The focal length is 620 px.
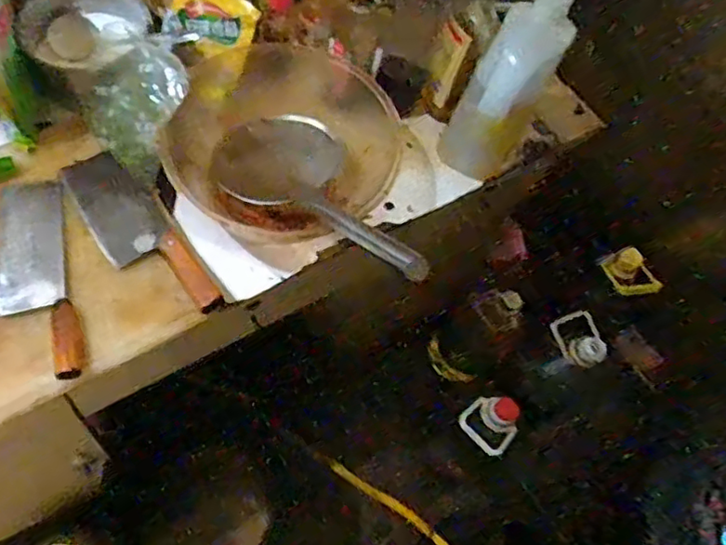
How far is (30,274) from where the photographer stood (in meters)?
0.695

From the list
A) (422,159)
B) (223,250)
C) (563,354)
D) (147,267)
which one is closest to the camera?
(563,354)

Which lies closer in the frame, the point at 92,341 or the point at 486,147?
the point at 92,341

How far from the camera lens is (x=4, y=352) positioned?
682 millimetres

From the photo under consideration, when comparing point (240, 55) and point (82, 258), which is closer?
point (82, 258)

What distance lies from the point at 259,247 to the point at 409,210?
8.32 inches

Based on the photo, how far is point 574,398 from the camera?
0.660 metres

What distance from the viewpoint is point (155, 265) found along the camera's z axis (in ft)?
2.399

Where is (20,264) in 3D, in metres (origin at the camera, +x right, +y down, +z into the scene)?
(-0.410, -0.009, 0.700)

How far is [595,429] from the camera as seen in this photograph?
665mm

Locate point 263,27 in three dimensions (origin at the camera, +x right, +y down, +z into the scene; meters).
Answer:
(-0.149, -0.367, 0.915)

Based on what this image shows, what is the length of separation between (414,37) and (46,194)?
536 millimetres

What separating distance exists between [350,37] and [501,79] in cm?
22.1

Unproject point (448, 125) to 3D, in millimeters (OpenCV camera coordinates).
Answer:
(120, -214, 928)

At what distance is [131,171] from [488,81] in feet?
1.571

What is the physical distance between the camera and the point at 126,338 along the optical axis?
0.691 m

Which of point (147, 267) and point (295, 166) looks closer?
point (147, 267)

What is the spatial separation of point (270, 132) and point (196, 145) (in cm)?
10.5

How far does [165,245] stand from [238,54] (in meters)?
0.280

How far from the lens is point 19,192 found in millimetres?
734

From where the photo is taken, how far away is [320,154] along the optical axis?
0.843m

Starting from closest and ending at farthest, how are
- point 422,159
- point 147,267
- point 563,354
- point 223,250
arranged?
point 563,354
point 147,267
point 223,250
point 422,159

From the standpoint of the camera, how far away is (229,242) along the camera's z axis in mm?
805
